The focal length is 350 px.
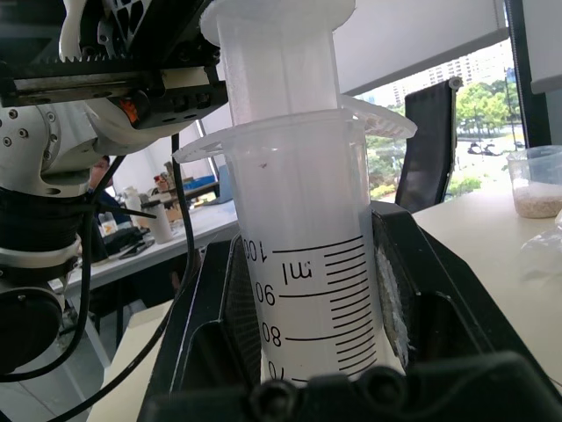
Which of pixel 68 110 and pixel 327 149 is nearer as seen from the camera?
pixel 327 149

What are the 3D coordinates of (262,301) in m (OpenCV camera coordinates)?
(-0.004, 0.021, 0.082)

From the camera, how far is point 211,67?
127 mm

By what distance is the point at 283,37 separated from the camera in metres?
0.07

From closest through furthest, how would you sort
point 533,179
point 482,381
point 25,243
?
point 482,381 → point 25,243 → point 533,179

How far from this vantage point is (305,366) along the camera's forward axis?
0.08 meters

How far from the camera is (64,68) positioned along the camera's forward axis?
0.10 m

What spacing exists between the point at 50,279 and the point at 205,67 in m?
0.20

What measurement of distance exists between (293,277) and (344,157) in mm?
29

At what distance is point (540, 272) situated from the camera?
36.5 centimetres

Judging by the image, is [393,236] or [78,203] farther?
[78,203]

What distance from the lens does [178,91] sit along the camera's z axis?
0.12 metres

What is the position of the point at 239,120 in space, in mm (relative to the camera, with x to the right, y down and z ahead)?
(-9, -21, 82)

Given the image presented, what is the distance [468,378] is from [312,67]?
0.218ft

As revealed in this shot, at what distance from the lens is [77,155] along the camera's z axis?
0.655ft

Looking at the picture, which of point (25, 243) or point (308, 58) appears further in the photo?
point (25, 243)

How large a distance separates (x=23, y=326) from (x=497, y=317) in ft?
0.92

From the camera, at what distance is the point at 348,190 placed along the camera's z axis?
7.7 centimetres

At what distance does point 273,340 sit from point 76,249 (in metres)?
0.22

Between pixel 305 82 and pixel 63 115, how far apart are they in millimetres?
159

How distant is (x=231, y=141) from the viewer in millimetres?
79

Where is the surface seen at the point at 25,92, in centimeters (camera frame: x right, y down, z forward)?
(-6.7, -3.1, 9.1)

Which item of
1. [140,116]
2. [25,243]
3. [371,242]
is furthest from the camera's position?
[25,243]
